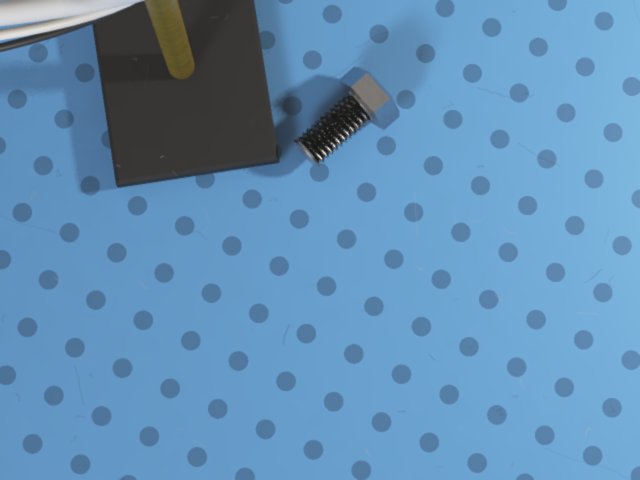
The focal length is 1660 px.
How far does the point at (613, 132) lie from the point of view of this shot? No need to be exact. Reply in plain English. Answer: The point at (613, 132) sits about 897 millimeters away.
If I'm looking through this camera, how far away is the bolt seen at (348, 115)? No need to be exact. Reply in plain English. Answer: Close to 871 millimeters.
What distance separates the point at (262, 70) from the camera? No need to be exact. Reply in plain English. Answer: Its depth is about 882 millimeters.
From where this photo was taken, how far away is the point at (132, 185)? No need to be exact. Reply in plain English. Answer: Around 886 millimeters.
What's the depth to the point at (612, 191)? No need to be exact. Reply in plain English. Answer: It's about 894 millimeters away.
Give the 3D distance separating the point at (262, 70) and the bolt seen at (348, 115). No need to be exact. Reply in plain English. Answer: approx 53 millimeters
